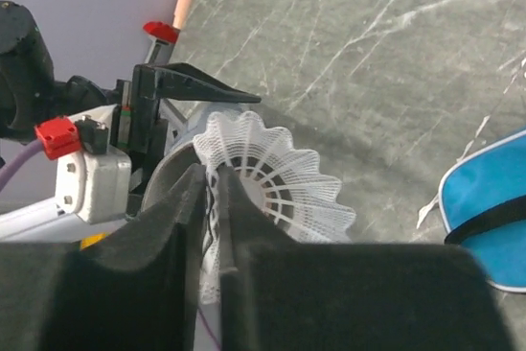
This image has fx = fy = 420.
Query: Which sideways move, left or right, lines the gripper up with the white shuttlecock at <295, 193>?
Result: right
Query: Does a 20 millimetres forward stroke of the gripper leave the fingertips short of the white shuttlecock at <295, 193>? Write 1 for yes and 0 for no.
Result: 0
